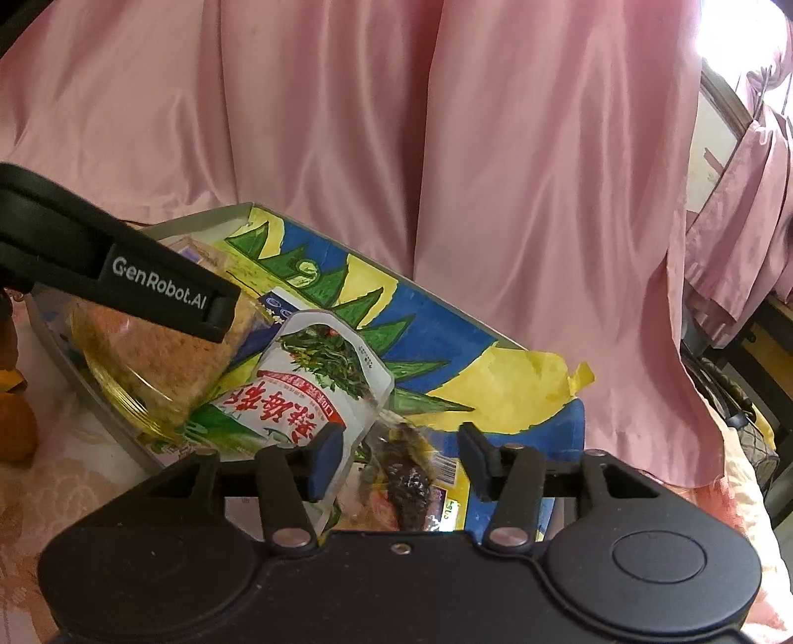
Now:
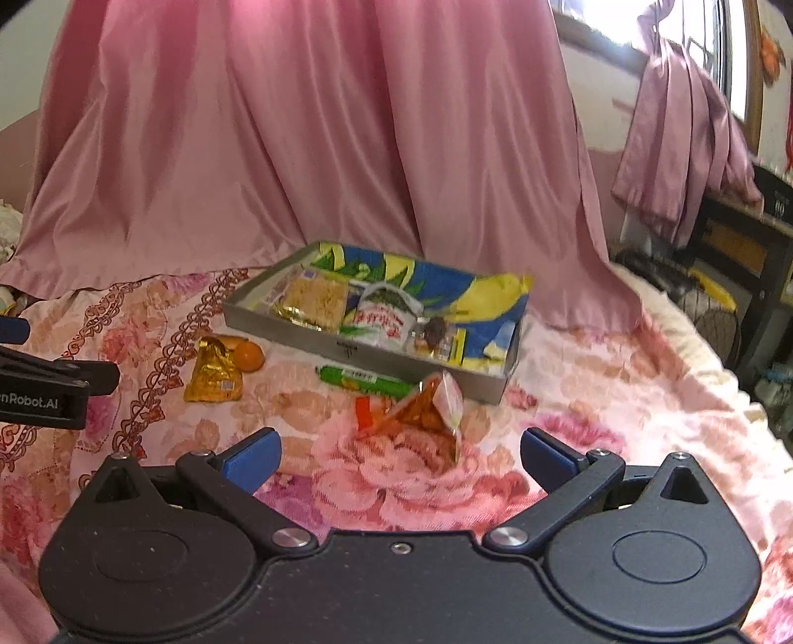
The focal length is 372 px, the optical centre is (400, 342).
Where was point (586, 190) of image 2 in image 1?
[674, 253]
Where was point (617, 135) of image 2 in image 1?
[698, 193]
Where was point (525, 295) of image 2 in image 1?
[577, 403]
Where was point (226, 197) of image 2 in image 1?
[152, 109]
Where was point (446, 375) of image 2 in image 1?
out of view
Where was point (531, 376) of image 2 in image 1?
hidden
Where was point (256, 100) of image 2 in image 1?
out of view
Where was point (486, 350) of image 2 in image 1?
hidden
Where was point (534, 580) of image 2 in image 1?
on the gripper
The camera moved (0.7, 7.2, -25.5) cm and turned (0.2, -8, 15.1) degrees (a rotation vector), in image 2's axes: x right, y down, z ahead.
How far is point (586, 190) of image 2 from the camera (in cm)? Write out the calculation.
Match in image 1: (674, 253)
Lens distortion: too large to triangulate
Depth by eye ≈ 55.5 cm
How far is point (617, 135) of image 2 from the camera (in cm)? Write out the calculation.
Match in image 1: (698, 193)
Lens distortion: too large to triangulate
Depth by eye ≈ 64.2 cm
